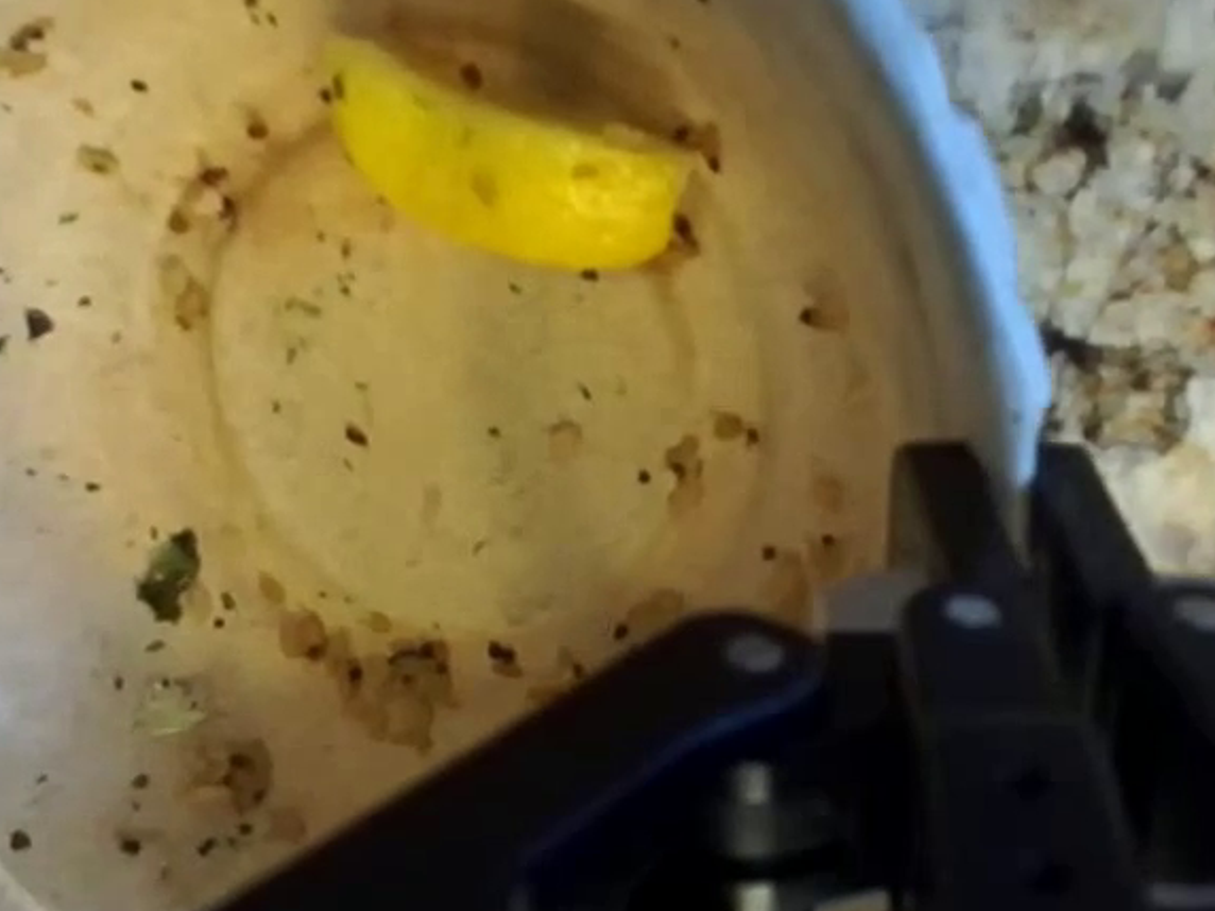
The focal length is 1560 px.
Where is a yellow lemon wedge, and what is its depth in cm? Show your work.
Position in the image: (510, 179)
Opposite edges: (331, 114), (673, 230)
Span in the image = sqrt((673 - 331)^2 + (230 - 114)^2) = 361 px
Physical span: about 5.2 cm
Depth = focal length * physical span / span in the image = 1560 * 5.2 / 361 = 22.5 cm
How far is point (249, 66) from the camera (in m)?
0.23
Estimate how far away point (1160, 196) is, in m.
0.21
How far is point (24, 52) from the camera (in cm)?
21.9
